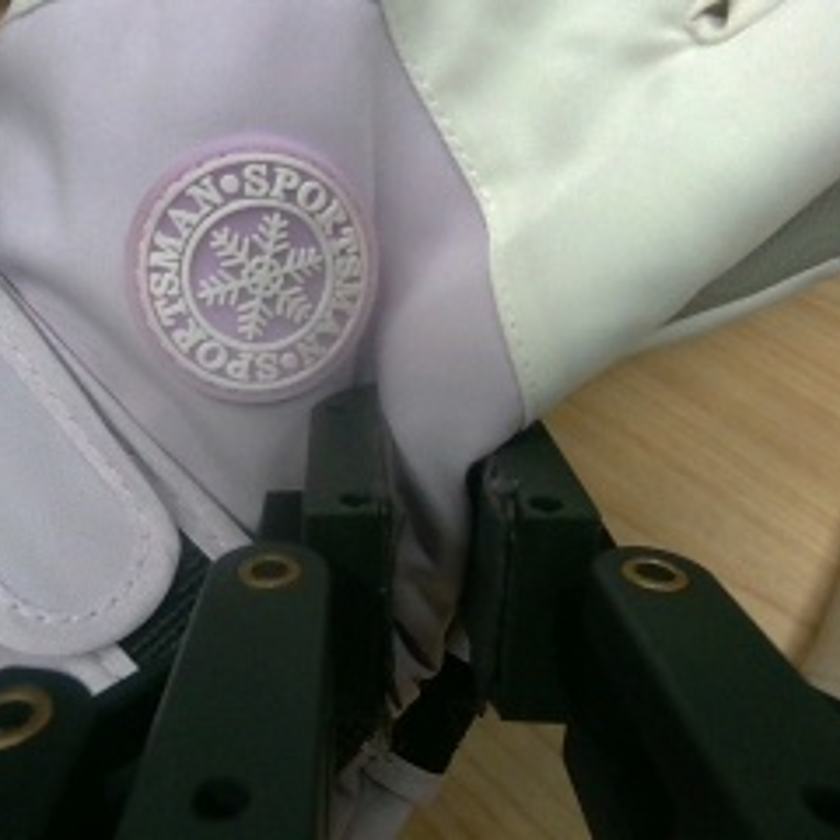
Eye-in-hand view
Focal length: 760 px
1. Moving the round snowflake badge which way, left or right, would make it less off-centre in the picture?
Right.
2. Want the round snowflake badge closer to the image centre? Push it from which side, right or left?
Left.
